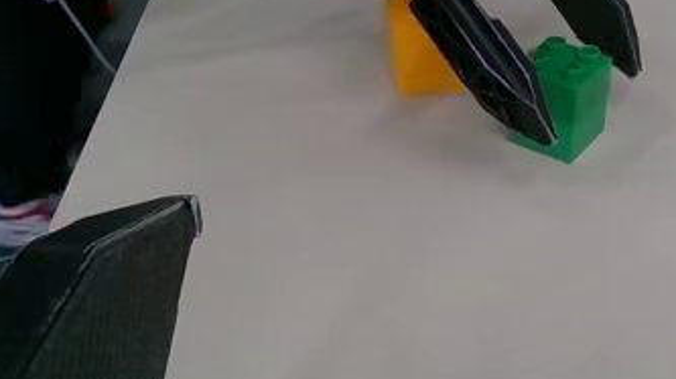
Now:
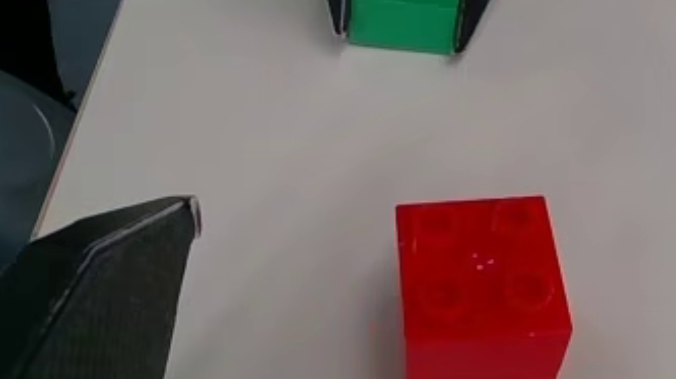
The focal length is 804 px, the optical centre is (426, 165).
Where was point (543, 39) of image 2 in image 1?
out of view
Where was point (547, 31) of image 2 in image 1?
[409, 373]
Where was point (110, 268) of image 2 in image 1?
on the gripper
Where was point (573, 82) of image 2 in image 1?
out of view
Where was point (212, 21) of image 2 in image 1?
out of view
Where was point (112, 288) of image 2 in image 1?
on the gripper
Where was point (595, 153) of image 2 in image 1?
out of view
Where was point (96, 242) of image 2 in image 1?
on the gripper
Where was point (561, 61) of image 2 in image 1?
out of view
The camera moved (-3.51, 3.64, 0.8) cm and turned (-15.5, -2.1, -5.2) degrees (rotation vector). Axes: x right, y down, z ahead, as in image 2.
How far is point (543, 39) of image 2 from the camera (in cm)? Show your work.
Same point in image 1: out of view, so can't triangulate
Estimated depth: about 24.0 cm
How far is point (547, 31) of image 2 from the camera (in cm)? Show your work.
Same point in image 1: (409, 373)
Lens distortion: small
Without the rotation = (409, 373) rotated by (15.5, 2.1, 5.2) degrees = (430, 150)
Shift in y = 150 - 31 = 119 px
Pixels from centre = 150 - 165 = -15 px
Depth = (focal length * move down - pixels from centre * move ahead) / shift = (804 * 3.64 - (-15) * 0.8) / 119 = (2926.56 - (-12)) / 119 = 2938.56 / 119 = 24.7 cm
